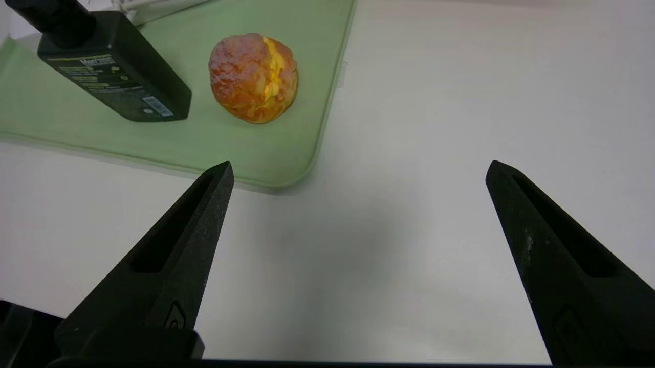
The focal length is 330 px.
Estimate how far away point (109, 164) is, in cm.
31.5
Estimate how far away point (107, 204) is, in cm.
30.3
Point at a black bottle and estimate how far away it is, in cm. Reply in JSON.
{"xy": [94, 47], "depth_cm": 22.5}
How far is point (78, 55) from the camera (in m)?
0.228
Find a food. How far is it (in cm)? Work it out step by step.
Pixel: (253, 72)
Opposite edges: (248, 33), (260, 123)
Apparent span = √((260 − 248)² + (123 − 33)²) = 91 px
Real span ≈ 7.3 cm
Depth = focal length × real span / apparent span = 330 × 7.3 / 91 = 26.5 cm
